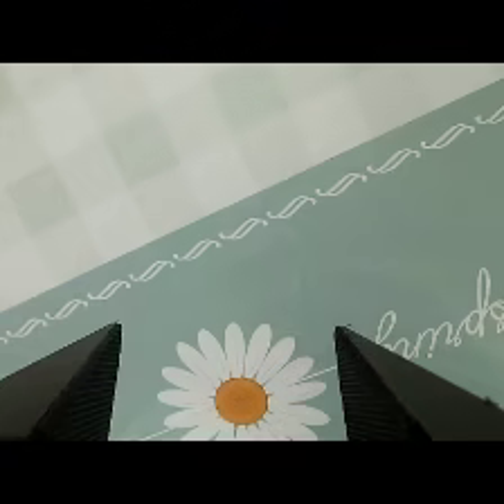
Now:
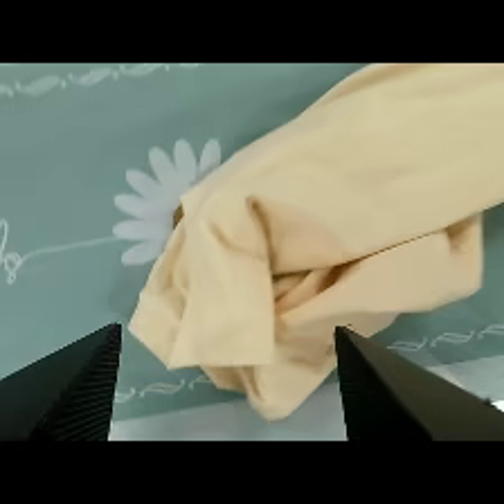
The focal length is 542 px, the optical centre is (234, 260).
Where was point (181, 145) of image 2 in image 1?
[205, 339]
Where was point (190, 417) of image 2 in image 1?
out of view
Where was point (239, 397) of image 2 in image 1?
out of view
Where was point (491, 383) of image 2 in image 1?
out of view
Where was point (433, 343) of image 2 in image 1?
out of view
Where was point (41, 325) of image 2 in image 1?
out of view
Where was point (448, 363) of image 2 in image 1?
out of view
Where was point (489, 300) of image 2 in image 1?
out of view
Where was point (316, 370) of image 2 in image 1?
out of view
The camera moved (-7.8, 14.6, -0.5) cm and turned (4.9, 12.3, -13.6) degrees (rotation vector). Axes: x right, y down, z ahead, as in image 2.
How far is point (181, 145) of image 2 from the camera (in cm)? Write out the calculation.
Match in image 1: (205, 339)
Lens distortion: small
Without the rotation = (205, 339) rotated by (-4.9, -12.3, 13.6) degrees = (60, 367)
Disparity in y = 367 − 145 = 222 px
Pixels from centre = 367 − 260 = 107 px
Depth = (focal length × move down − pixels from centre × move ahead) / disparity = (542 × 14.6 − 107 × (-0.5)) / 222 = (7913.2 − (-53.5)) / 222 = 7966.7 / 222 = 35.9 cm
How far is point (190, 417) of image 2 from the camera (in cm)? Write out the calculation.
Match in image 1: out of view, so can't triangulate
Depth by eye ≈ 37.6 cm
